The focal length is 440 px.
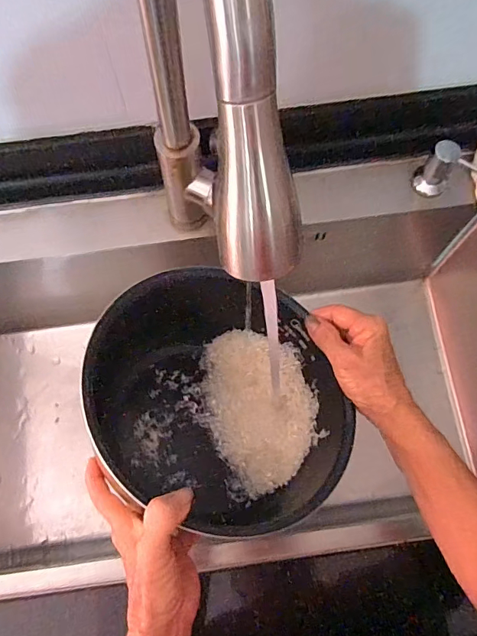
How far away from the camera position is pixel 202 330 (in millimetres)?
495

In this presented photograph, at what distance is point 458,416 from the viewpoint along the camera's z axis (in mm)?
647

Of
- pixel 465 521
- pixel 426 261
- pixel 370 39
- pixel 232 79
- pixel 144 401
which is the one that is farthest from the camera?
pixel 426 261

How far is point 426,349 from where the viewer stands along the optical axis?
0.696 metres

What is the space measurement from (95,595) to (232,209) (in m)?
0.412

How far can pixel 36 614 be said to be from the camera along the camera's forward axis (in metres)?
0.408

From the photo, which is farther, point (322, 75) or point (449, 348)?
point (449, 348)

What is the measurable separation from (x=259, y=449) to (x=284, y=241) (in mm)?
247

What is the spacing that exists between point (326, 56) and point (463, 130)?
0.220m

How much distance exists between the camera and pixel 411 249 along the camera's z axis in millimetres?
774

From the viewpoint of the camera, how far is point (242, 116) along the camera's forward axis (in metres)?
0.226

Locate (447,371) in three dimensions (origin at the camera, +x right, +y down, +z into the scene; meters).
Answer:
(0.319, 0.089, 0.674)

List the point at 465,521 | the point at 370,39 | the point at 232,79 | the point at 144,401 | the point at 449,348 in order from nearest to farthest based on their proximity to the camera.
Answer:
1. the point at 232,79
2. the point at 465,521
3. the point at 144,401
4. the point at 370,39
5. the point at 449,348

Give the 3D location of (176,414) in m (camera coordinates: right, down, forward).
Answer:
(-0.064, 0.103, 0.445)

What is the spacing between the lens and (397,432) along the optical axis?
0.363m

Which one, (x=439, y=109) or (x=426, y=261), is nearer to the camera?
(x=439, y=109)

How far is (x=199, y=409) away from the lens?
454 mm

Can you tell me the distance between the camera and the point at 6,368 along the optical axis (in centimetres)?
69.3

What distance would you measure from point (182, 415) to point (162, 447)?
40 mm

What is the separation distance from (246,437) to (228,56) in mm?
332

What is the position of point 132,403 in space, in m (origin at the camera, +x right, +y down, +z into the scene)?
(-0.106, 0.089, 0.434)

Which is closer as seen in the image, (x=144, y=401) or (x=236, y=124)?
(x=236, y=124)

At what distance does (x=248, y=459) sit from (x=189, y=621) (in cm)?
17.0
